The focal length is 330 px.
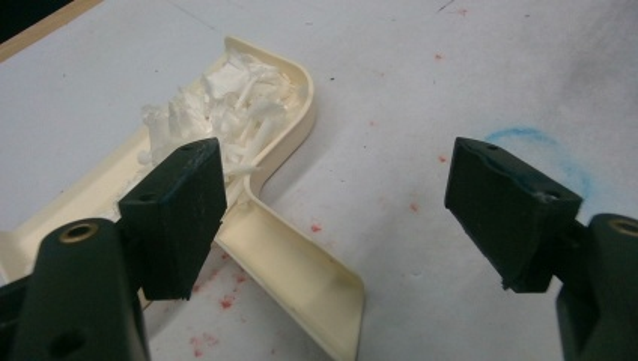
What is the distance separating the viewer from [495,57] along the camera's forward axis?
182 millimetres

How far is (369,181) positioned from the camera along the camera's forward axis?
159 mm

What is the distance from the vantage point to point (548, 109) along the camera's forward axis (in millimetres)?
159

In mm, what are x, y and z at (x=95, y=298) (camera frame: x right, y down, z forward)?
(-38, 20, 55)

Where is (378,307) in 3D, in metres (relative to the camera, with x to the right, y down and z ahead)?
(0.023, 0.050, 0.129)

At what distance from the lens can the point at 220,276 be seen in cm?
14.9

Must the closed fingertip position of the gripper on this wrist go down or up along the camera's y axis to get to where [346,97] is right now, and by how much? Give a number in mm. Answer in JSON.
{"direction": "up", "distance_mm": 44}

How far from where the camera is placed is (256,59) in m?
0.20

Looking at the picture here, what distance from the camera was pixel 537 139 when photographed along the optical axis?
0.15 m

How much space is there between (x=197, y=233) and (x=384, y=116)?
122 mm

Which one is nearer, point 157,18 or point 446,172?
point 446,172

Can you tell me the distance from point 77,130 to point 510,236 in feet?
0.87

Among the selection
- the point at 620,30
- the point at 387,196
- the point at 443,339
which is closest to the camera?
the point at 443,339

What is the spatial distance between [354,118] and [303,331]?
0.362 feet

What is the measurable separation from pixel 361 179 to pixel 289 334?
0.250 feet

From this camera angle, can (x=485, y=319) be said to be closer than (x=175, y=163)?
No

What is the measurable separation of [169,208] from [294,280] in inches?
3.17

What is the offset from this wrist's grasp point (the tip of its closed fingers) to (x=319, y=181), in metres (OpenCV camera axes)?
(-0.004, 0.005, 0.057)

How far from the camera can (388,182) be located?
0.513 feet

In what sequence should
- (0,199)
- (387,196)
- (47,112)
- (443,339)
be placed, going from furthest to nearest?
(47,112) > (0,199) > (387,196) > (443,339)

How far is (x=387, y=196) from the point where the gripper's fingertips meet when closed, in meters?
0.05

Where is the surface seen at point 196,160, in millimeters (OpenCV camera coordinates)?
(-35, -6, 92)

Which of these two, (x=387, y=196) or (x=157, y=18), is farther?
(x=157, y=18)

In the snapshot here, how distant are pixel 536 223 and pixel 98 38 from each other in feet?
1.15

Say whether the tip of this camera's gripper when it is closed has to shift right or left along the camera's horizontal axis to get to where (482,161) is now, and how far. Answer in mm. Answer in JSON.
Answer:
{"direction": "right", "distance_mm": 41}

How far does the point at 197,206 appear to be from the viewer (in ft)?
0.29

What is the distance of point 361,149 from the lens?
0.554 feet
